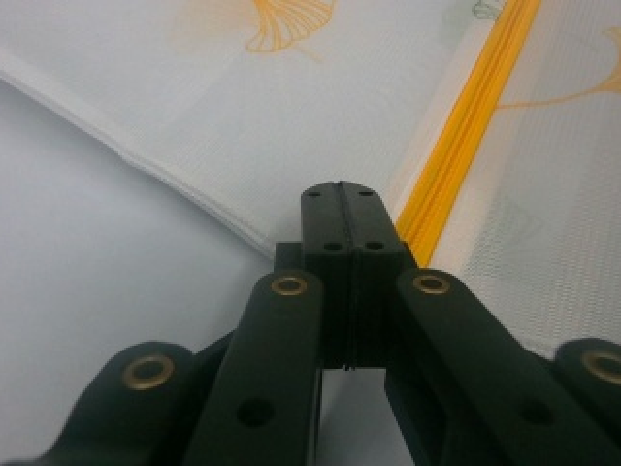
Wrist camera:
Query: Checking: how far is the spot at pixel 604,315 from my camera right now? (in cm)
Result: 10.4cm
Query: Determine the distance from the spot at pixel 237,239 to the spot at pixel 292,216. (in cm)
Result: 1.5cm
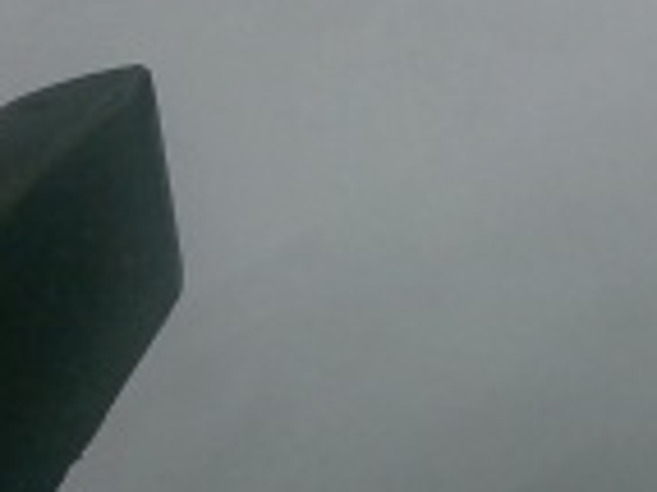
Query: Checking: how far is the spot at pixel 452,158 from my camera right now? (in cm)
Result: 17.0cm
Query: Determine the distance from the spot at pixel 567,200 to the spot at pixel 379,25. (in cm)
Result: 5.6cm
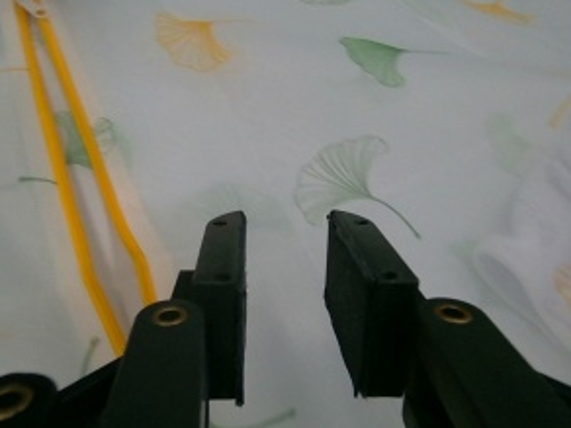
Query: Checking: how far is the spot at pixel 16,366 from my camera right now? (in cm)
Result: 14.4cm
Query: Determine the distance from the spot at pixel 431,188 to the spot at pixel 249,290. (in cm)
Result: 11.4cm
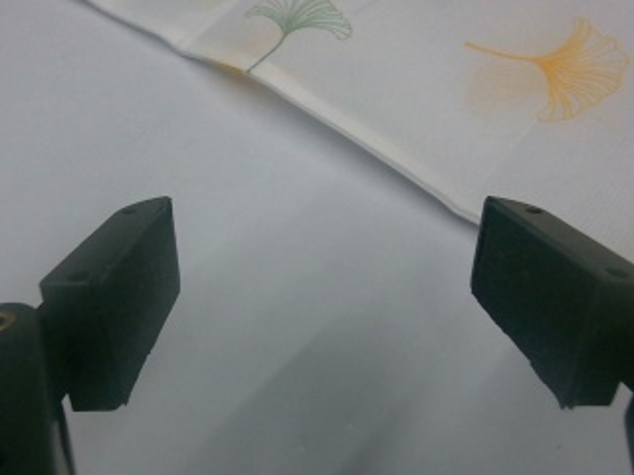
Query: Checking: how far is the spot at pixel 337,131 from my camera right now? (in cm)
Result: 18.8cm
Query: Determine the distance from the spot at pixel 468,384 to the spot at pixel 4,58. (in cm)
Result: 30.6cm
